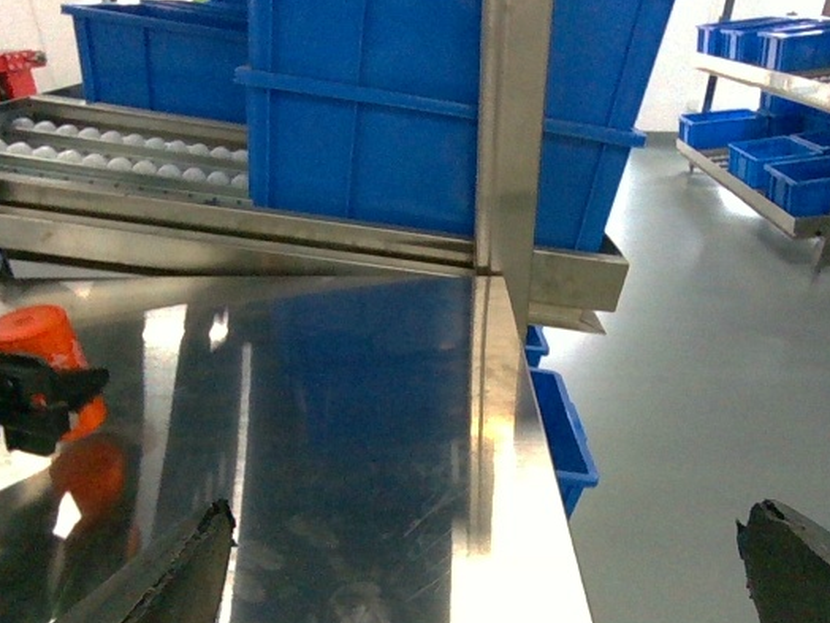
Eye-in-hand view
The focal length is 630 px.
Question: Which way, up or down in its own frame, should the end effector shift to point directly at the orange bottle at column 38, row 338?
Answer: Down

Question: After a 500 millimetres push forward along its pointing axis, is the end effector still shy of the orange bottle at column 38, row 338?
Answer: Nope

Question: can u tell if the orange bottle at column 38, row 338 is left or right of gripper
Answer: Left

